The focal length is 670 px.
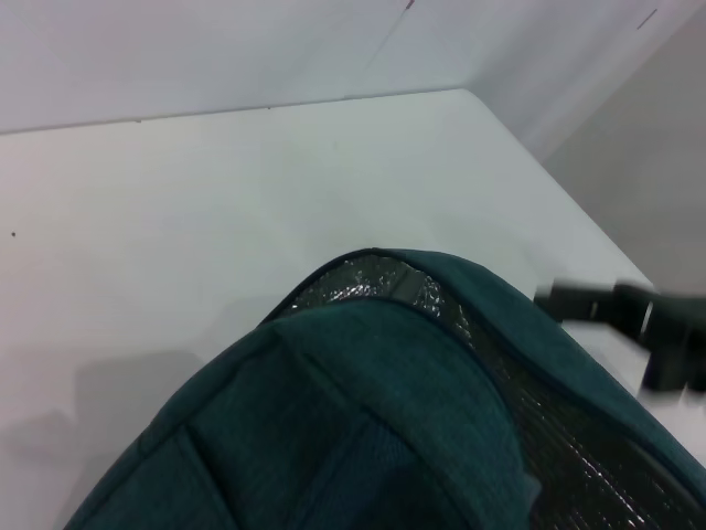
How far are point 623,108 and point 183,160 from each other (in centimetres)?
116.2

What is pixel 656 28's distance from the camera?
1.170m

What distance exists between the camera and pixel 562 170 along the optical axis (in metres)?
1.487

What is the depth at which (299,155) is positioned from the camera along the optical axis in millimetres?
565

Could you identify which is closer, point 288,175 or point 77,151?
point 77,151

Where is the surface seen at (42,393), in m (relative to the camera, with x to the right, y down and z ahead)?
(-0.143, 0.059, 0.320)

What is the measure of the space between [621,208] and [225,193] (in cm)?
118.1

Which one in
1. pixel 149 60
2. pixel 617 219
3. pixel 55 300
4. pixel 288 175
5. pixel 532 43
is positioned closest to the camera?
pixel 55 300

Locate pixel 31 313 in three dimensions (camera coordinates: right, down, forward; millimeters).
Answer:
(-159, 23, 343)

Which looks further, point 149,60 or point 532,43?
point 532,43

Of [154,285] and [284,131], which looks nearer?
[154,285]

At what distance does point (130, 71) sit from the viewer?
1.385 ft

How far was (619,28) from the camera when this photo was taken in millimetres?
1015

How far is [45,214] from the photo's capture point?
1.261ft

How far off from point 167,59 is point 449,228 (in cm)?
30.5

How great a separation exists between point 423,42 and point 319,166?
17.7cm

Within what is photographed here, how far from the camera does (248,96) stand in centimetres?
53.7

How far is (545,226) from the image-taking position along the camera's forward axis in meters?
0.751

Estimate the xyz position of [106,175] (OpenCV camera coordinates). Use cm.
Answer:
(-15.2, -5.9, 42.9)

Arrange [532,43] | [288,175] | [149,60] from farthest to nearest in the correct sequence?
[532,43] > [288,175] > [149,60]

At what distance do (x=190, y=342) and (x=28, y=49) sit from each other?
178 mm

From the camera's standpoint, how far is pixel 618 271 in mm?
786

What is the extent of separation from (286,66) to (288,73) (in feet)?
0.040
